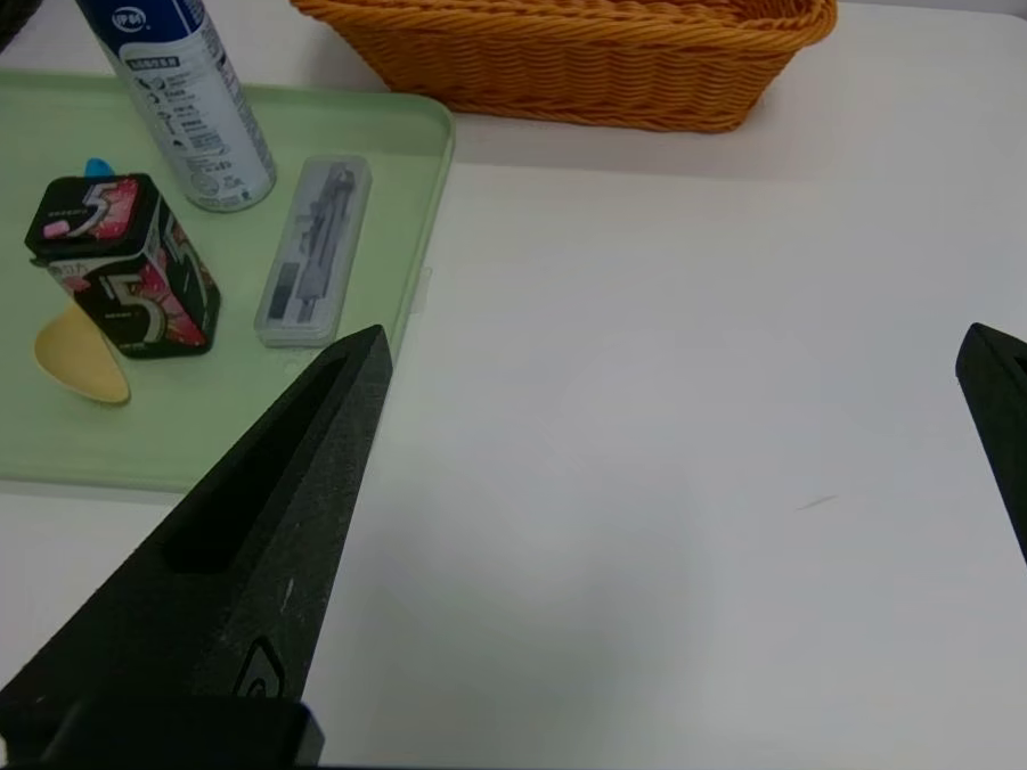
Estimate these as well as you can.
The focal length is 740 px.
From the camera, how far is the blue-capped white bottle at (138, 1)? No need to be exact.
307 mm

What's the range from the camera to the small dark box at (107, 240)? No need to be exact.
287 mm

What does the small dark box at (107, 240) measure lengthwise? No need to be exact.
85 mm

